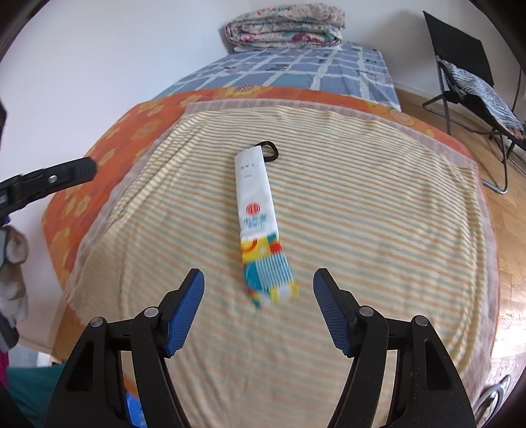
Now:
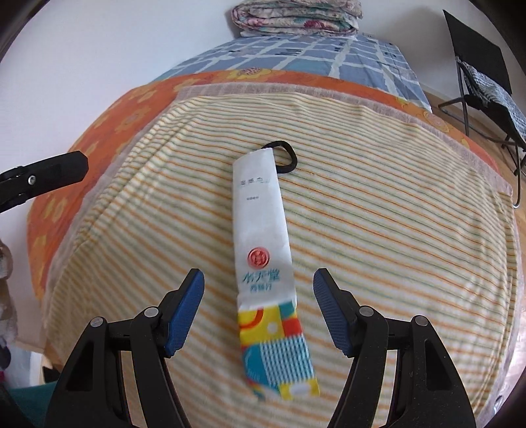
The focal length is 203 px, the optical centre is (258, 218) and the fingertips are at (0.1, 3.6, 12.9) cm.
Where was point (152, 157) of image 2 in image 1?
[173, 157]
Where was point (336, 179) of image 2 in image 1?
[305, 163]
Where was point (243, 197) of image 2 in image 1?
[242, 177]
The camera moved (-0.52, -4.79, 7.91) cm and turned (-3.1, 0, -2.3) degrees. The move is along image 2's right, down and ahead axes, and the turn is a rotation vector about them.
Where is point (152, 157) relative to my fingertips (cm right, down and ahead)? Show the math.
Same point in image 1: (173, 157)
Lens distortion: too large to triangulate
Depth ≈ 21.8 cm
Right of the camera ≈ -13.1 cm
Down from the camera ≈ -7.6 cm
Offset = (right, down, depth) - fingertips = (-13.1, -7.6, 21.8) - (0.1, 3.6, 12.9) = (-13.2, -11.2, 8.9) cm
Would closing now pinch that exact spot? no
